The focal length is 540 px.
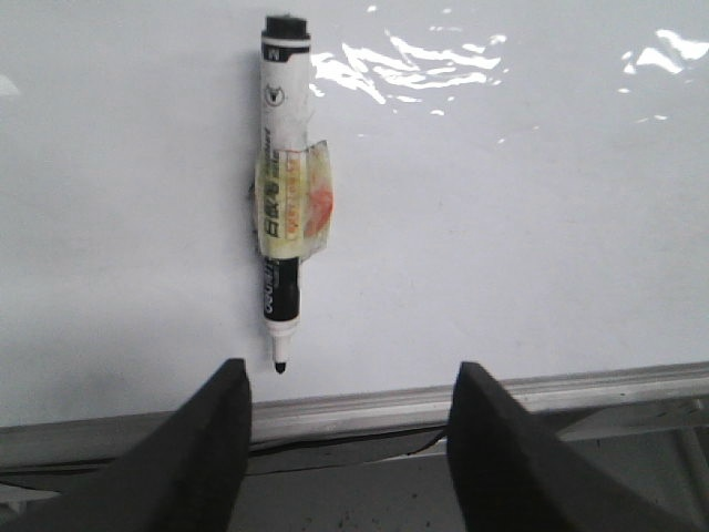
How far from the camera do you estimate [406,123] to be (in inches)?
8.08

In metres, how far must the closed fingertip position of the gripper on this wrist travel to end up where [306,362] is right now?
0.131

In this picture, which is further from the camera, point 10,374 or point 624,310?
point 624,310

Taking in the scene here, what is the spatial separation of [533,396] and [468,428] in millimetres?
182

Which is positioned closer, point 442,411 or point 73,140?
point 73,140

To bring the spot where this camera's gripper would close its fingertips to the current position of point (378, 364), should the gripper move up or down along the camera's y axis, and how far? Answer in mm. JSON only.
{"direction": "down", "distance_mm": 22}

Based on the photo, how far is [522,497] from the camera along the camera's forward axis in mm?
77

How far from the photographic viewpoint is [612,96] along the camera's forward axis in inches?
8.39

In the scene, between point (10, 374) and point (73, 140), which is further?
point (10, 374)

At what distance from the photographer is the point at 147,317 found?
0.732 ft

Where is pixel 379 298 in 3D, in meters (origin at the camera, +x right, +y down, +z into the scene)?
(0.010, 0.024, 0.235)

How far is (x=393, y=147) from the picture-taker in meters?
0.208

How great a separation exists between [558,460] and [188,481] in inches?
2.02

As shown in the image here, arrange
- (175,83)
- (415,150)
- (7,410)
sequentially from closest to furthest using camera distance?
(175,83) < (415,150) < (7,410)

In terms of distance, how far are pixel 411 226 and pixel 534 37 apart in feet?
0.272

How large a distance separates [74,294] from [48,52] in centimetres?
8.9

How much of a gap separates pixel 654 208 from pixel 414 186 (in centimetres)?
10.7

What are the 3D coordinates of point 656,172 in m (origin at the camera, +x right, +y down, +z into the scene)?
(0.125, -0.030, 0.230)

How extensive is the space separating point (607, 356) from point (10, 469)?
27.8cm

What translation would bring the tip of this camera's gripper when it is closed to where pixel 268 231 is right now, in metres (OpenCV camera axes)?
(-0.030, -0.037, 0.074)

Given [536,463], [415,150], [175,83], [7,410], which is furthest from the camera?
[7,410]

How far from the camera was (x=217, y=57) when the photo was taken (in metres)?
0.187

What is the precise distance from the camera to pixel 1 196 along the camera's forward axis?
0.196 m

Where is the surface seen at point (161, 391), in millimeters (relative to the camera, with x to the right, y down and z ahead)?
(-84, 64, 239)

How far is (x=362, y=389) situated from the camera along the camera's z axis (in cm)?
25.4

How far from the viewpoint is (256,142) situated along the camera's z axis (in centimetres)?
20.1

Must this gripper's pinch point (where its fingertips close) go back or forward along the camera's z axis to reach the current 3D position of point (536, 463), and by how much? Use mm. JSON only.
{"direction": "back", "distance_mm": 38}
